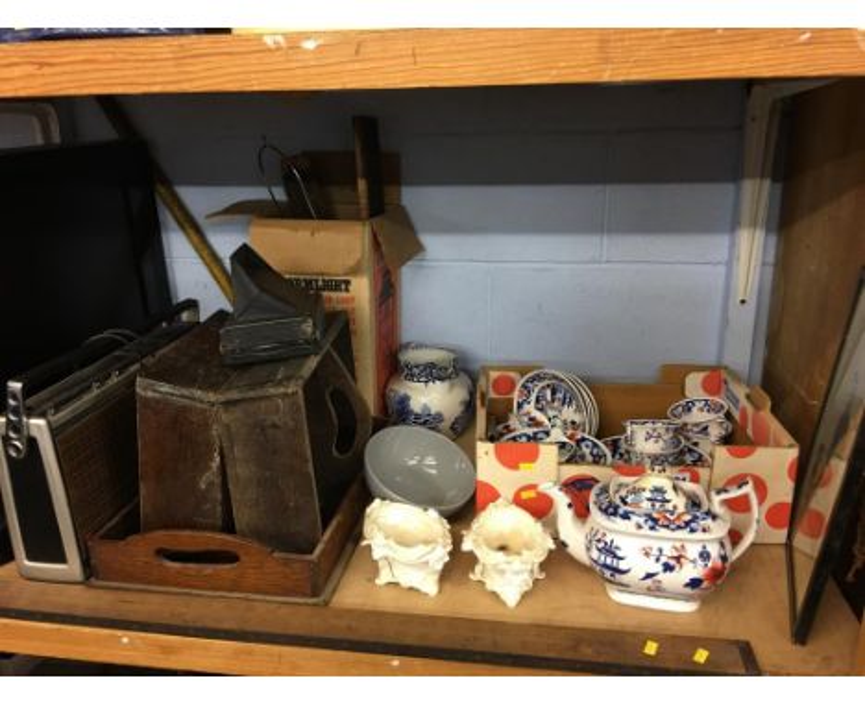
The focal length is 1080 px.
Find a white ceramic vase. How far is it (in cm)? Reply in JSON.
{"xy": [507, 549], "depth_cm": 131.6}
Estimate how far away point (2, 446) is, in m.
1.26
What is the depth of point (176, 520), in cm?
133.0
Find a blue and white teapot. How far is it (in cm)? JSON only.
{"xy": [655, 538], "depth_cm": 122.2}
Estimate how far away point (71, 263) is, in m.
1.53
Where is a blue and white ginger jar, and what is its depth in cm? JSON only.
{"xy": [431, 390], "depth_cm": 160.7}
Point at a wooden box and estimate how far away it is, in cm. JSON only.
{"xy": [224, 559], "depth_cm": 136.6}
